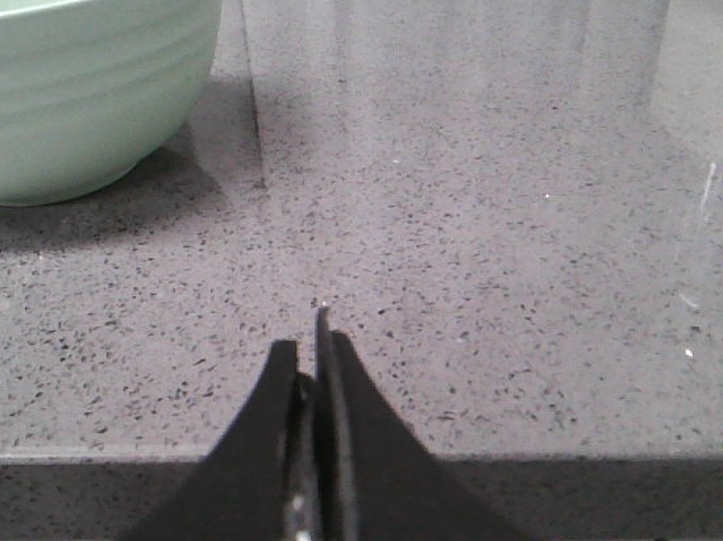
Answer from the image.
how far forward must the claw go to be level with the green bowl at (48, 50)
Close to 12.2 cm.
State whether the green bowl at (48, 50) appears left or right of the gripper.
Going by the photo, left.
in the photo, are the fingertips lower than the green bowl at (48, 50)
Yes.
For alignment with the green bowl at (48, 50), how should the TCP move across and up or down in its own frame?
Move the gripper 8.7 cm left and 4.4 cm up.
